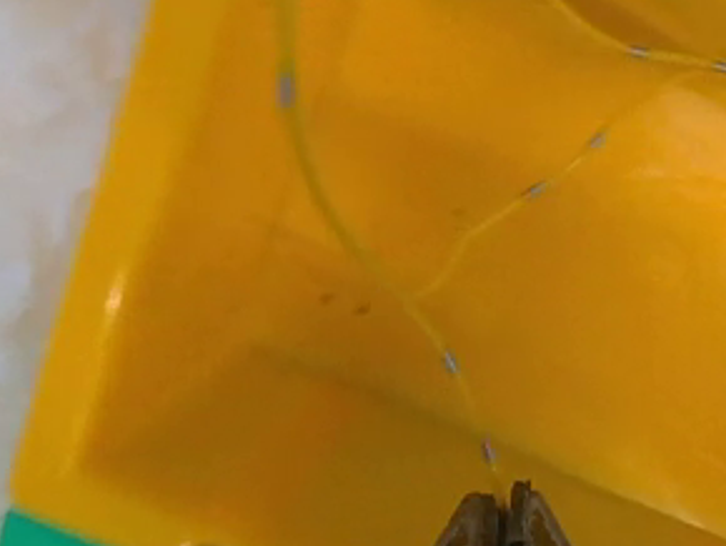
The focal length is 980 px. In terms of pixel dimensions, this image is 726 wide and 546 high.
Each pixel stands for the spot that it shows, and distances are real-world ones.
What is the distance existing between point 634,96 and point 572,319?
0.161 ft

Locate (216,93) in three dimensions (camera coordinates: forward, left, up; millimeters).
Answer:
(148, 20, 25)

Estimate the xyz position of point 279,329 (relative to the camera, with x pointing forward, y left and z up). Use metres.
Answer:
(0.225, 0.018, -0.013)

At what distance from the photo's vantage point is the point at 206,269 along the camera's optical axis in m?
0.18

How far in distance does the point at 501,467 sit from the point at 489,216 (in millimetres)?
55

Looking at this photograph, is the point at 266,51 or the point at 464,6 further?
the point at 464,6

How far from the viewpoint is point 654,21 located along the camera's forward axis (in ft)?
0.55

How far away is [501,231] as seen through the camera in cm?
21.2

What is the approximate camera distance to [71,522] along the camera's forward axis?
15.9 centimetres

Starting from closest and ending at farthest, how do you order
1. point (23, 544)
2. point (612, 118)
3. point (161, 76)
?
point (161, 76) → point (23, 544) → point (612, 118)

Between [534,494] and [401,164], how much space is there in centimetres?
9.3

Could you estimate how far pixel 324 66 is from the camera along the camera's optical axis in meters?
0.20

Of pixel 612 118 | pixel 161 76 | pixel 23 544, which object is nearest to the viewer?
pixel 161 76

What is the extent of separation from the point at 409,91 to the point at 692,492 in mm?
109

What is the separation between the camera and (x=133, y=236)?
0.15 m

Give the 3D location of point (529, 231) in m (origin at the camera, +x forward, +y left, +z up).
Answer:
(0.210, -0.036, 0.009)

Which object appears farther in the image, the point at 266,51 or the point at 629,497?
the point at 629,497

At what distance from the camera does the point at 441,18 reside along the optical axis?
0.672ft

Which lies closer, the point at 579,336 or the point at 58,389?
the point at 58,389

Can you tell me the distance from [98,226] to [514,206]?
93 mm

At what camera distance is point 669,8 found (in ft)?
0.49

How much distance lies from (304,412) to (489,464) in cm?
4.3

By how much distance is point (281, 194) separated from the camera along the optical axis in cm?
20.8
